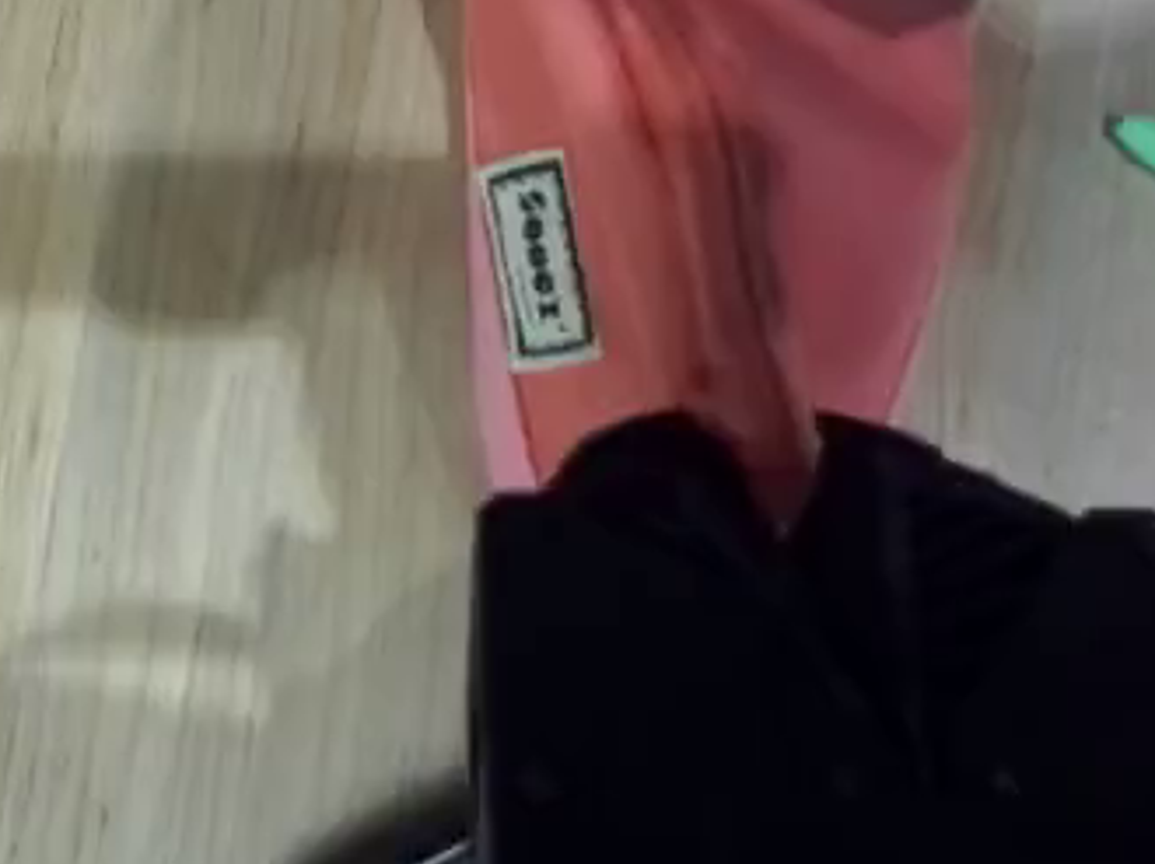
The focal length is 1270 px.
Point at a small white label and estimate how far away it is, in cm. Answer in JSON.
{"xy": [526, 187], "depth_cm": 20.0}
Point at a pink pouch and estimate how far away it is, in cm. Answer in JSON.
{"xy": [719, 1], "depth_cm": 20.1}
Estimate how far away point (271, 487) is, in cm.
25.2
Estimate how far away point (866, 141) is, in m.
0.215
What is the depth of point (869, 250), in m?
0.214
